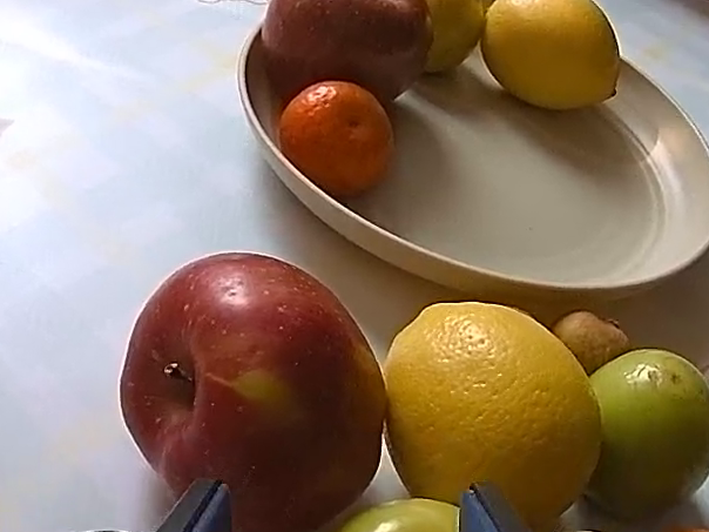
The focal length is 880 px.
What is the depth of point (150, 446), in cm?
20.3
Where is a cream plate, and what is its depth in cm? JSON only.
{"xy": [593, 224], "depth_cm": 33.0}
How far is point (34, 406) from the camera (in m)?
0.231
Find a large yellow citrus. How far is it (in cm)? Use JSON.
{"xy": [487, 413], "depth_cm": 20.1}
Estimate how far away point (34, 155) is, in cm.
30.1
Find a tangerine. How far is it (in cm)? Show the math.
Location: (337, 133)
Edges: (296, 93), (383, 180)
Size in pixels = √((383 - 296)² + (180 - 93)²) = 123 px
Actual size ≈ 4.2 cm
Distance from the camera = focal length · actual size / size in pixels = 880 · 4.2 / 123 = 30.0 cm
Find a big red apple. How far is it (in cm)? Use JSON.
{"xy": [244, 397], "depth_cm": 18.4}
